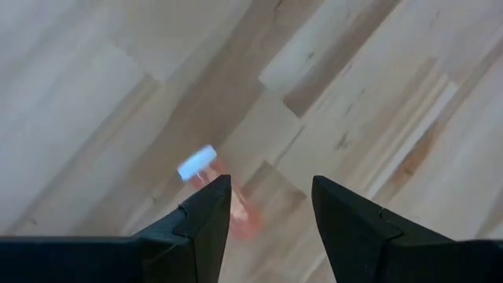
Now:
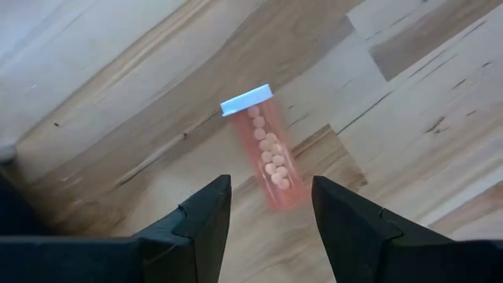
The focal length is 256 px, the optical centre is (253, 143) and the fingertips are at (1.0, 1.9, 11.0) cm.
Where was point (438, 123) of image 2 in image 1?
[344, 139]
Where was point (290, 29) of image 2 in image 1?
[217, 99]
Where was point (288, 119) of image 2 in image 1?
[233, 166]
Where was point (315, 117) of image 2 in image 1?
[253, 159]
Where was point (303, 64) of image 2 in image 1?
[234, 122]
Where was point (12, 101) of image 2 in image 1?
out of view
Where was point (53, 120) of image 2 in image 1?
[30, 216]
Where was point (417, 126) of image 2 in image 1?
[330, 145]
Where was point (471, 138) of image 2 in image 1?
[369, 144]
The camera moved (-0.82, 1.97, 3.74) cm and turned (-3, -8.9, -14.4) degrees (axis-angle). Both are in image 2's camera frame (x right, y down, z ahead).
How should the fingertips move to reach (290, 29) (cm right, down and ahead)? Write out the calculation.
Same point in image 1: (217, 99)
Lens distortion: small
Corrected for the turn = (217, 99) rotated by (3, 8.9, 14.4) degrees = (270, 83)
Parallax in y = 83 - 29 = 54 px
Pixels from centre = 83 - 143 = -60 px
Depth = (focal length * move down - pixels from centre * move ahead) / parallax = (256 * 1.97 - (-60) * 3.74) / 54 = (504.32 - (-224.4)) / 54 = 728.72 / 54 = 13.5 cm
Right of the camera = (x - centre x) * depth / focal length = (290 - 253) * 13.5 / 256 = 2.0 cm
Down from the camera = (y - centre y) * depth / focal length = (29 - 143) * 13.5 / 256 = -6.0 cm
From the fingertips = (right, down, depth) - fingertips = (2.0, -6.0, 13.5) - (1.0, 1.9, 11.0) = (1.0, -7.9, 2.5) cm
Between the fingers? no
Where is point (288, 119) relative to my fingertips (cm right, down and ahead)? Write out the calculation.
Same point in image 1: (233, 166)
Lens distortion: small
Corrected for the turn = (233, 166) rotated by (3, 8.9, 14.4) degrees = (269, 152)
Parallax in y = 152 - 119 = 33 px
Pixels from centre = 152 - 143 = 9 px
Depth = (focal length * move down - pixels from centre * move ahead) / parallax = (256 * 1.97 - 9 * 3.74) / 33 = (504.32 - 33.66) / 33 = 470.66 / 33 = 14.3 cm
Right of the camera = (x - centre x) * depth / focal length = (288 - 253) * 14.3 / 256 = 2.0 cm
Down from the camera = (y - centre y) * depth / focal length = (119 - 143) * 14.3 / 256 = -1.3 cm
From the fingertips = (right, down, depth) - fingertips = (2.0, -1.3, 14.3) - (1.0, 1.9, 11.0) = (1.0, -3.2, 3.3) cm
Between the fingers? no
